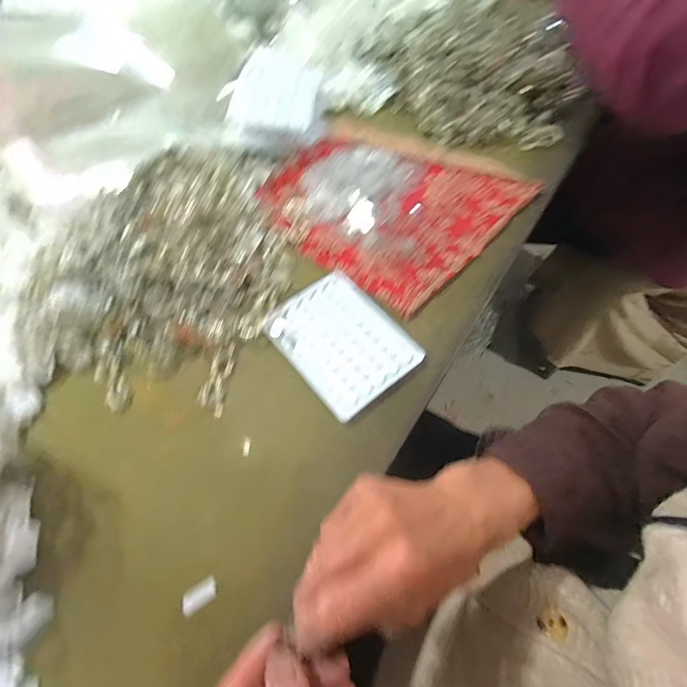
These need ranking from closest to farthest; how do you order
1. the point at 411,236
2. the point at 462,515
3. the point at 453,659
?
the point at 462,515
the point at 453,659
the point at 411,236

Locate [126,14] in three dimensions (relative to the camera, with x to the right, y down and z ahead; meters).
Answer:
(-0.293, -0.444, 0.551)

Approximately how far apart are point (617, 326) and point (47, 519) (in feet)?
3.354

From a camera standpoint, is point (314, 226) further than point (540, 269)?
No

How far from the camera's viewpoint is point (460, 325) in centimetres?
109.1

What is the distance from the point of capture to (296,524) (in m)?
0.304

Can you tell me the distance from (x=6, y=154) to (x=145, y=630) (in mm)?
465

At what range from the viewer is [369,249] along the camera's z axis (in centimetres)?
42.9

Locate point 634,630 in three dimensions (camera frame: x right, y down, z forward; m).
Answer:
(0.163, 0.161, 0.229)

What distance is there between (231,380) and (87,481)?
0.135 meters

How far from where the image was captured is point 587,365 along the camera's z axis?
102.9cm

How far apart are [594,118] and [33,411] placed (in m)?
0.709

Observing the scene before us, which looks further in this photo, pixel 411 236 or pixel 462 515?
pixel 411 236

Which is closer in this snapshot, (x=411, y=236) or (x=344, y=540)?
(x=344, y=540)

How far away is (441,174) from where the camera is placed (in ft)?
1.565

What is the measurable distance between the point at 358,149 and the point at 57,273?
353 millimetres

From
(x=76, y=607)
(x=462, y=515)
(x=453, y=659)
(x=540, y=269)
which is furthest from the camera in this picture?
(x=540, y=269)

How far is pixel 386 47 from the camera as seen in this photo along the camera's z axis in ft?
1.979

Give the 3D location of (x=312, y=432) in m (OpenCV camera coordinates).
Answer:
(-0.025, 0.073, 0.334)

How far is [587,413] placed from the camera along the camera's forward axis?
0.316 m

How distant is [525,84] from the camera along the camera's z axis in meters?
0.526

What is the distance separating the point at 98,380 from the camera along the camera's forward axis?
1.202 feet

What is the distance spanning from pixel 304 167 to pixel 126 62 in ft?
0.985
